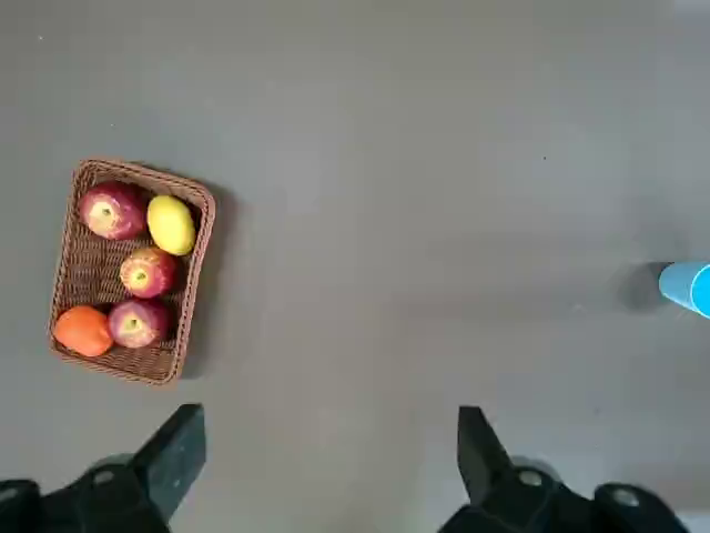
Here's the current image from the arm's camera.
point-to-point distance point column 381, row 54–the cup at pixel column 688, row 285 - 20.2in
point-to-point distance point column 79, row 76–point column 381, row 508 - 31.1in
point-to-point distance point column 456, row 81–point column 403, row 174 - 5.7in
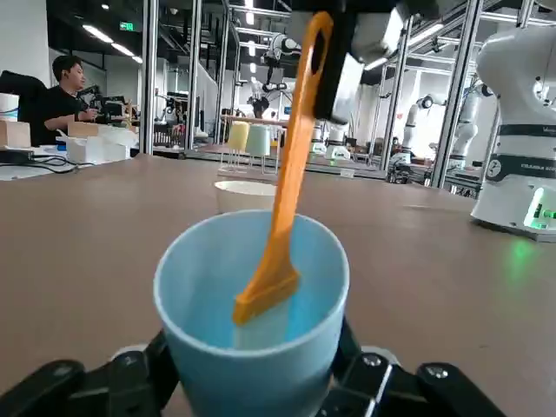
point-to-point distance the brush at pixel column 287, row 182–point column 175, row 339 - 2.4in
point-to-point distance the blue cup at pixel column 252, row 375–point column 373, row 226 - 20.5in
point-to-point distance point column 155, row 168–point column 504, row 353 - 37.0in
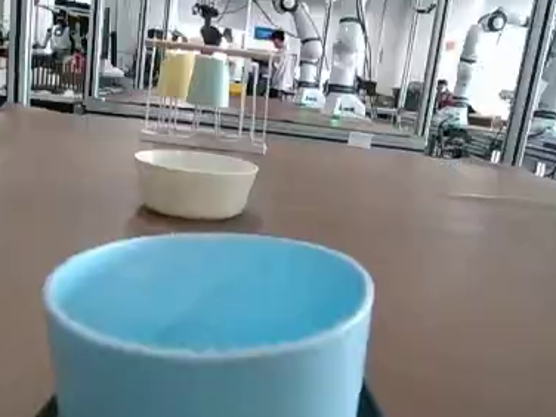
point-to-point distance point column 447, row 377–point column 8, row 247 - 11.2in
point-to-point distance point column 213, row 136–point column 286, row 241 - 41.4in
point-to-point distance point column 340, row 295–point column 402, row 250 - 14.9in
